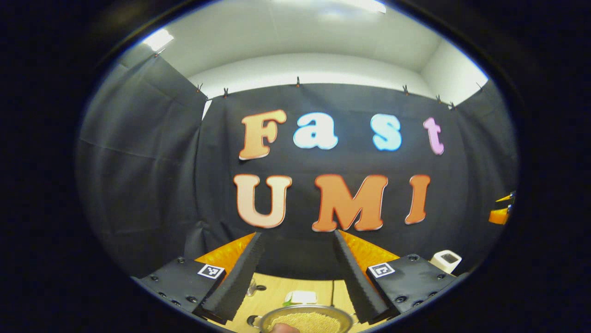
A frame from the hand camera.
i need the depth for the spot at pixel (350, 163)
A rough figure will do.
about 71 cm
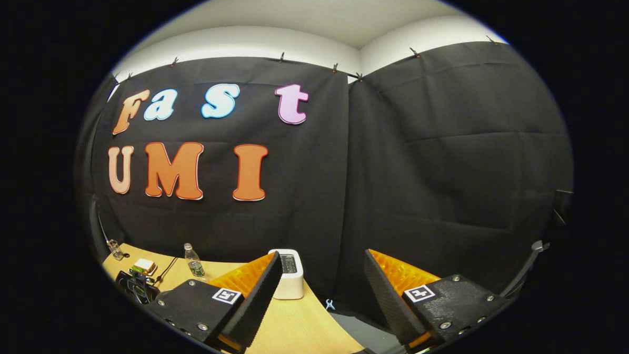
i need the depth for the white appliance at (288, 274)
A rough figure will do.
about 45 cm
